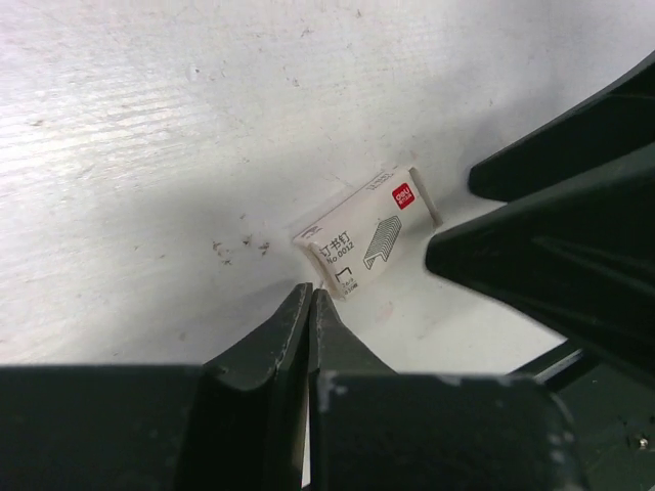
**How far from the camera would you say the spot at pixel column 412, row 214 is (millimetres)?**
162 millimetres

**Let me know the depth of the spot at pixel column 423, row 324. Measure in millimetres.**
198 millimetres

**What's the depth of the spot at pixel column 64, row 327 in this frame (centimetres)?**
13.8 centimetres

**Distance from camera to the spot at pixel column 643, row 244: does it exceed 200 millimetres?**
no

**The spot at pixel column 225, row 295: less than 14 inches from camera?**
yes

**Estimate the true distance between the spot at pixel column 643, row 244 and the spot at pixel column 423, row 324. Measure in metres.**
0.111 metres

